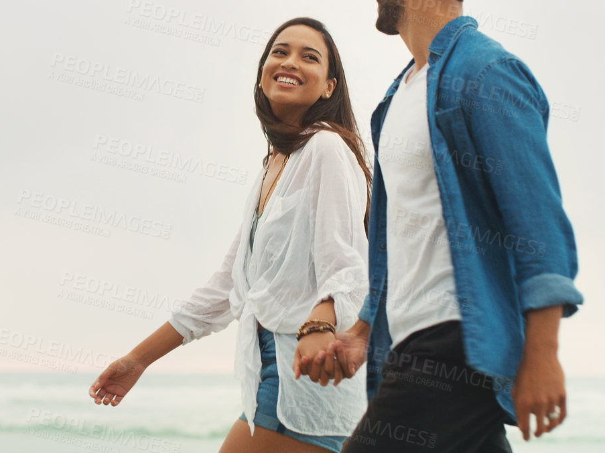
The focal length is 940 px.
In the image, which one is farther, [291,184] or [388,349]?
[291,184]

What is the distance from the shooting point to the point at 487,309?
5.84 feet

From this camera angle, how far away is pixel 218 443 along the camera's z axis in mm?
13715

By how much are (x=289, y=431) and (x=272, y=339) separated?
261 millimetres

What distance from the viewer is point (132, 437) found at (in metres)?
12.7

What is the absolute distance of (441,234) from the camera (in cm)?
187

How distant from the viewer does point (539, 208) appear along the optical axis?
1.73 m

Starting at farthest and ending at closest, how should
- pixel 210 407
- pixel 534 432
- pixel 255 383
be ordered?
1. pixel 210 407
2. pixel 255 383
3. pixel 534 432

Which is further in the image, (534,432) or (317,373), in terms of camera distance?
(317,373)

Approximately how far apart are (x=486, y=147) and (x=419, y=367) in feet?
1.40

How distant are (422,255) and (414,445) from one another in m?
0.36

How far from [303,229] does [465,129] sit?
0.92 metres

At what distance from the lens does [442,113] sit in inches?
73.9

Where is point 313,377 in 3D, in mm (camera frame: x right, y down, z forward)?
(21, 332, 2122)

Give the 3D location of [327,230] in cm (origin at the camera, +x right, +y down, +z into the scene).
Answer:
(7, 1, 259)

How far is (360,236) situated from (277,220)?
0.24 m

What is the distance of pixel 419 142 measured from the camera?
194 cm

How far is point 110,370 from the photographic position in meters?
3.01

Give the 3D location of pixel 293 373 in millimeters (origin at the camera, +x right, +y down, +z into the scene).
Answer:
(-28, 391, 2561)

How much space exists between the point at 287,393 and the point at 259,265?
392 millimetres

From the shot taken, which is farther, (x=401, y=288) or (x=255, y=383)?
(x=255, y=383)

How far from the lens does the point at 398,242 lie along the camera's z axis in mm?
1982

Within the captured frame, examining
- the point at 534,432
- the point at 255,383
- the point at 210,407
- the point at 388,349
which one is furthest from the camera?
the point at 210,407
